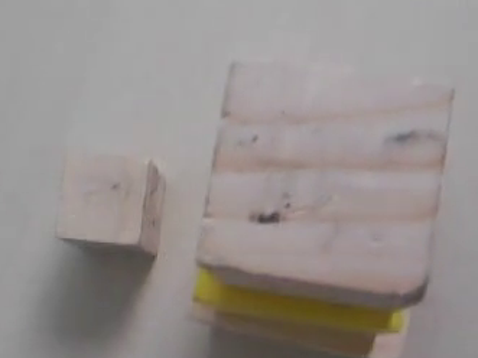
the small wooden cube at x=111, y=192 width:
4.6 centimeters
